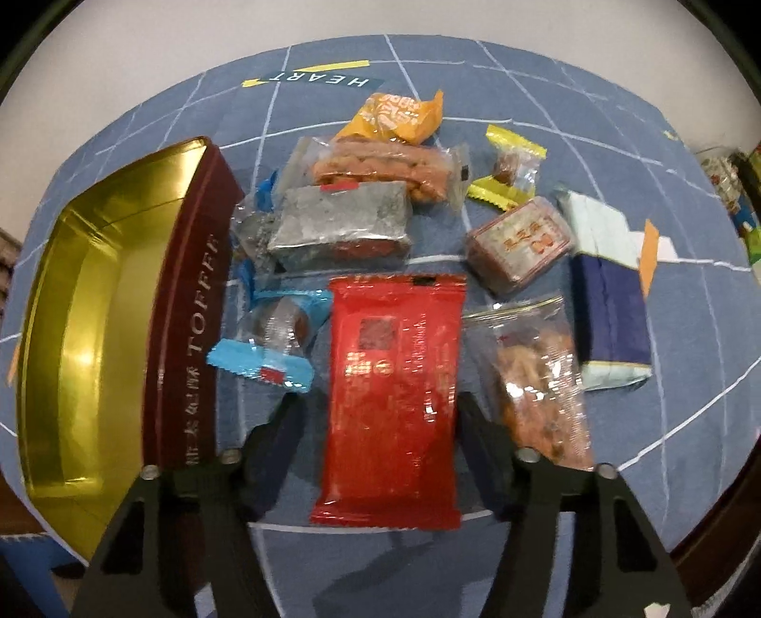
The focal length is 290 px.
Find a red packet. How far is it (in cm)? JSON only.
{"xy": [389, 451], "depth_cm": 10.5}
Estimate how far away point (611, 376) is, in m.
0.11
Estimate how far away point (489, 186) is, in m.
0.15
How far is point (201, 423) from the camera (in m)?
0.11
